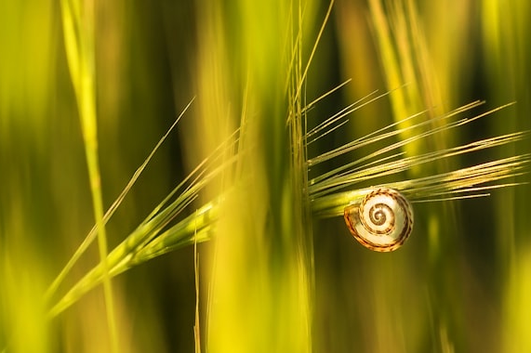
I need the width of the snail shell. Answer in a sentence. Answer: The breadth of the snail shell is about 0.5 in.
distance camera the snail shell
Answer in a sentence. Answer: Judging by eye, the snail shell is 8.1 in from the camera.
